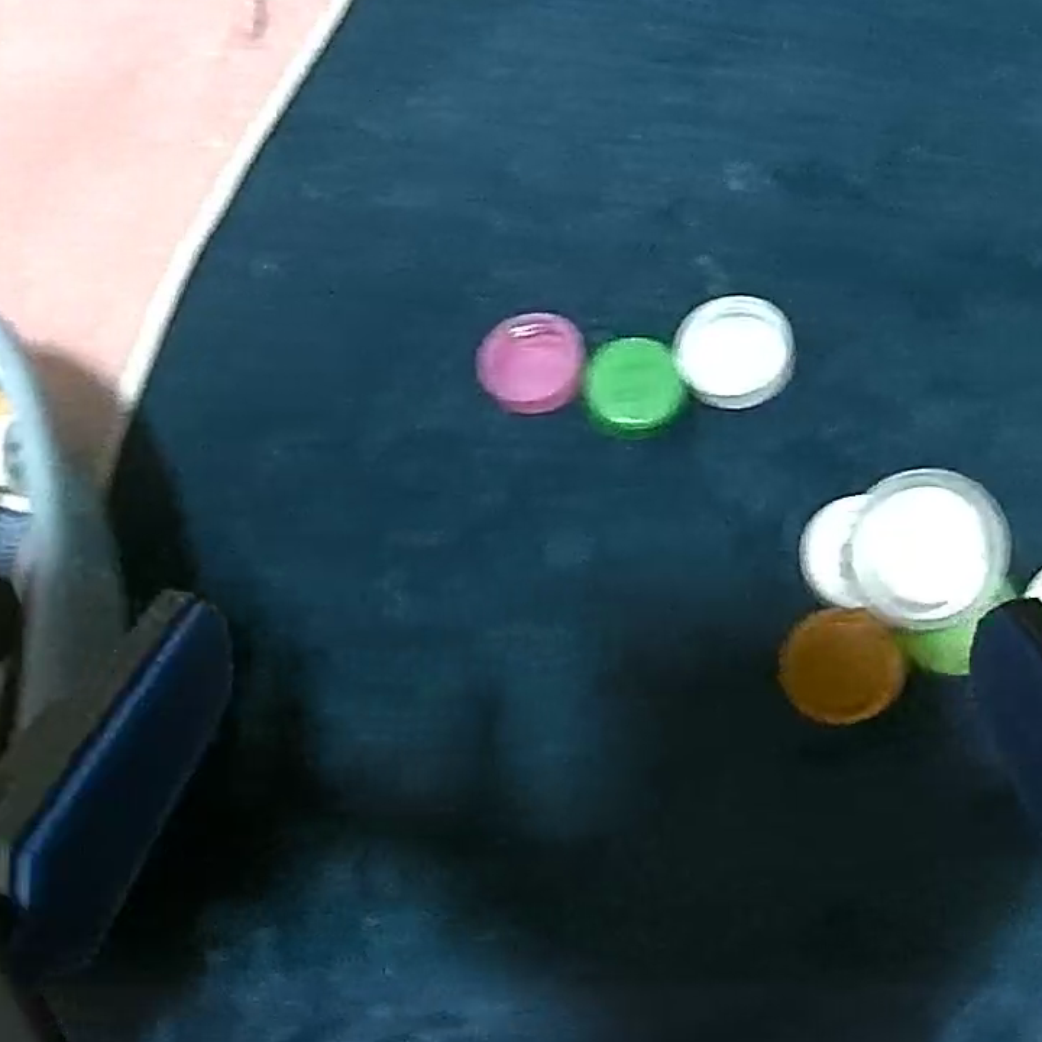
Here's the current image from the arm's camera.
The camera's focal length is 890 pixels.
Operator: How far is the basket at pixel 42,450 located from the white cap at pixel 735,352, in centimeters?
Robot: 19.1 centimeters
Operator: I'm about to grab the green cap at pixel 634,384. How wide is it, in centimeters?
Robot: The green cap at pixel 634,384: about 2.8 centimeters.
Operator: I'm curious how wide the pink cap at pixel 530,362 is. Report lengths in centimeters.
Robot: Around 3.3 centimeters across.
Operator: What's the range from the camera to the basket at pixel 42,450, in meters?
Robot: It's roughly 0.203 meters from the lens.
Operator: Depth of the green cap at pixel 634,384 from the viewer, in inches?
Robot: 9.7 inches, roughly.
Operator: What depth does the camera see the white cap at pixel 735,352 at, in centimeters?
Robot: The depth is 24.0 centimeters.
